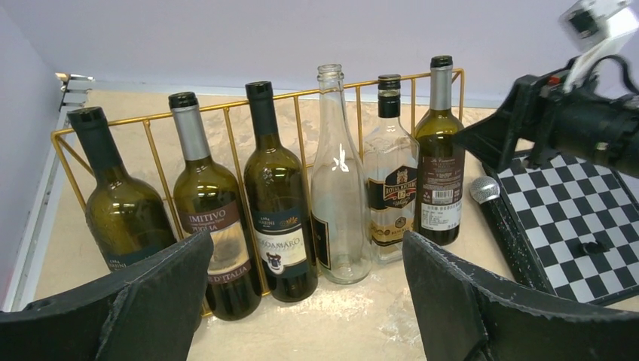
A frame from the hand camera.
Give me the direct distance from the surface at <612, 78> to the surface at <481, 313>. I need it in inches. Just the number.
37.8

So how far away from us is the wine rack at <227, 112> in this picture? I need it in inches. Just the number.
14.6

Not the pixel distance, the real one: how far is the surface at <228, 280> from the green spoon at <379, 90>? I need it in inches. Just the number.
no green spoon visible

